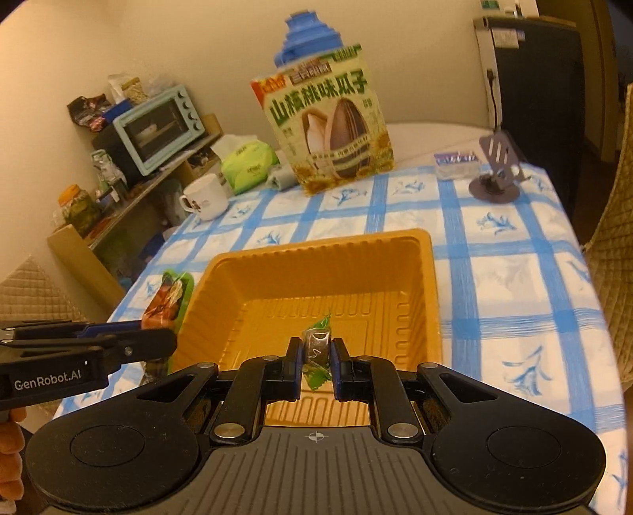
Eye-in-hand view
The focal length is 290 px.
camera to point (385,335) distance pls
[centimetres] About 29 cm
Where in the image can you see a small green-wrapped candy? (316,345)
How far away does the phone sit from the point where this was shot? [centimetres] Not in this picture
